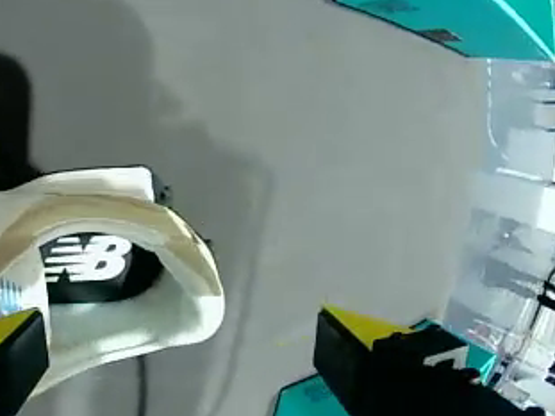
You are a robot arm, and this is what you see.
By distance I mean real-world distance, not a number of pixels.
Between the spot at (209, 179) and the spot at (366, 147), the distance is 17.2 centimetres.
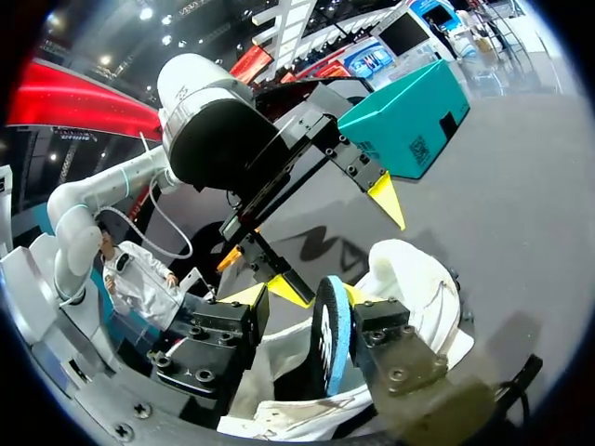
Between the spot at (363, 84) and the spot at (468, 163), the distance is 301.7 centimetres.
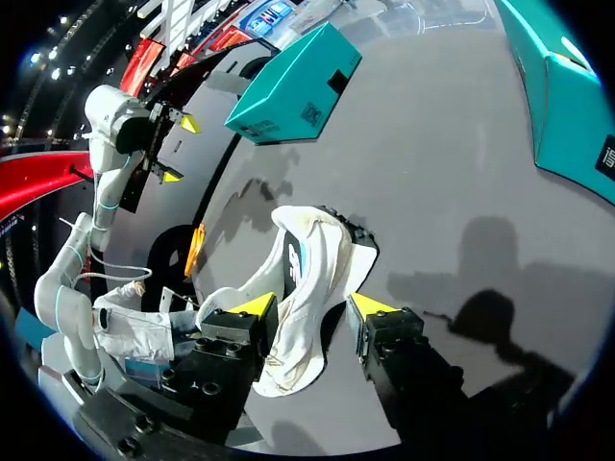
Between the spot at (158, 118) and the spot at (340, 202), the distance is 35.1 centimetres.
